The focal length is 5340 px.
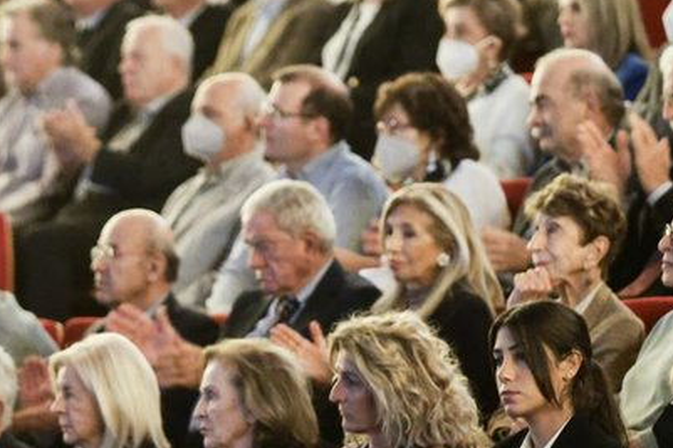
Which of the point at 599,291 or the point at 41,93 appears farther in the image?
the point at 41,93

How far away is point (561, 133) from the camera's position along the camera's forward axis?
457 inches

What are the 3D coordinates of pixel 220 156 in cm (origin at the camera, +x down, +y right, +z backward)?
(-17, -29, -1321)

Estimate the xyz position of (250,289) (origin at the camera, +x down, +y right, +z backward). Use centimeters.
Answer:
(15, -19, -1211)

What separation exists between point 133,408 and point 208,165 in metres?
3.09

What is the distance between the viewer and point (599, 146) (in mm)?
11374

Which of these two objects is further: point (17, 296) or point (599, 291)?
point (17, 296)

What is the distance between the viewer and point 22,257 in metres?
13.7

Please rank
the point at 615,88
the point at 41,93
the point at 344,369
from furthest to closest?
the point at 41,93
the point at 615,88
the point at 344,369

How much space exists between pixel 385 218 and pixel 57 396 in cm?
77

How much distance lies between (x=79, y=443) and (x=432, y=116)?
6.53ft

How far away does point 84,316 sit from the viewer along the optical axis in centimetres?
1375

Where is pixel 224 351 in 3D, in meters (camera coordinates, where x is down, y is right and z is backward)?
(0.23, -0.21, -9.80)

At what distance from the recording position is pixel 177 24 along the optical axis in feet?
46.5

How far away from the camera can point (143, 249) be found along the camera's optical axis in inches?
460

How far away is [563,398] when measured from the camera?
346 inches

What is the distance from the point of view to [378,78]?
14111mm

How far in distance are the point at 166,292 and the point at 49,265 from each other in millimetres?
1859

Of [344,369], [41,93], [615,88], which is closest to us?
[344,369]

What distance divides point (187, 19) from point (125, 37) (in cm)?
66

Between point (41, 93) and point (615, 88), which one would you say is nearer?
point (615, 88)

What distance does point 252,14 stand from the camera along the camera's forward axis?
15.1 m

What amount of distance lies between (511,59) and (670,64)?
2985mm
